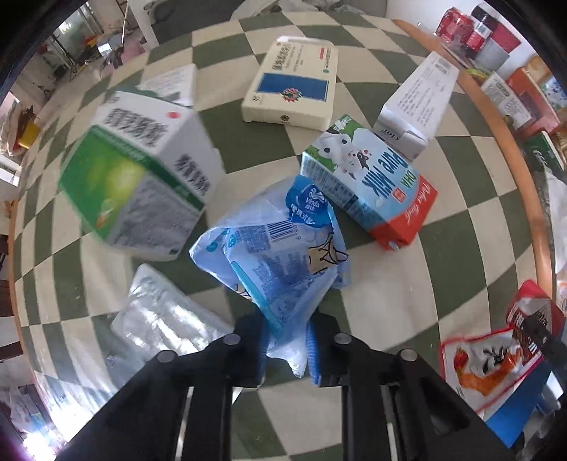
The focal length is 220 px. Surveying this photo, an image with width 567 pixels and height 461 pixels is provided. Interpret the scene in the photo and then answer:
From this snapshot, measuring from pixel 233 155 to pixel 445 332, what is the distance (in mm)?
237

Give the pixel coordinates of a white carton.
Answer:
[418,103]

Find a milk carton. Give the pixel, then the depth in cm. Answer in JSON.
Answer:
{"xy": [368, 184], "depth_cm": 13.0}

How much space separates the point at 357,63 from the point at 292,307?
274 mm

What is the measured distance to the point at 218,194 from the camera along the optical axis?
0.16 meters

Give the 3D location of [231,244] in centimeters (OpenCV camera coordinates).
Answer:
(-2.4, 0.2, 9.8)

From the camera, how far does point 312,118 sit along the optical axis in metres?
0.16

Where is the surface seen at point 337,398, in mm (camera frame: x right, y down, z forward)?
(41, 122, 132)

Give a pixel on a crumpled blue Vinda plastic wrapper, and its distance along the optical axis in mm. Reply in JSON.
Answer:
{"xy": [276, 244], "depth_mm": 100}

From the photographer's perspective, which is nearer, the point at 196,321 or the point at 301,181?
the point at 301,181

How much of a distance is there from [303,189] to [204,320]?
11.3 centimetres

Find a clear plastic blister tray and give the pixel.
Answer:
[166, 319]

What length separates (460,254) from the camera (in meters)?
0.15

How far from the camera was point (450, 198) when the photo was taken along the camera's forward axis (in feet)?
0.52

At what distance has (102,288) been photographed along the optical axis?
0.473ft

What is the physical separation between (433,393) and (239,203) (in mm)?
158

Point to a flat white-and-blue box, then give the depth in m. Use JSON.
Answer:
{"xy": [293, 88], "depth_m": 0.160}

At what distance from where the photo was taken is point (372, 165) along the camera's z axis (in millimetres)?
132

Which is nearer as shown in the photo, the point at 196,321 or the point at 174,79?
the point at 196,321

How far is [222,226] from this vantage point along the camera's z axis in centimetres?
10.1

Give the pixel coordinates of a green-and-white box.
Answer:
(138, 177)

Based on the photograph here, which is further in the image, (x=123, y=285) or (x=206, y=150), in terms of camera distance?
(x=123, y=285)

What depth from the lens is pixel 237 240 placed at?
0.10m
